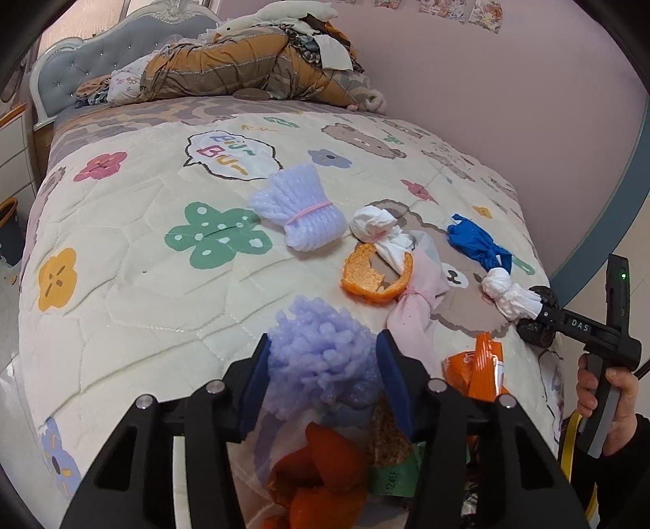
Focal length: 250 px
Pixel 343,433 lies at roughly 12.0 cm from the camera.
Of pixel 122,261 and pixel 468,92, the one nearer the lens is pixel 122,261.
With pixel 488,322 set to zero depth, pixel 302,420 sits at -10.5 cm.
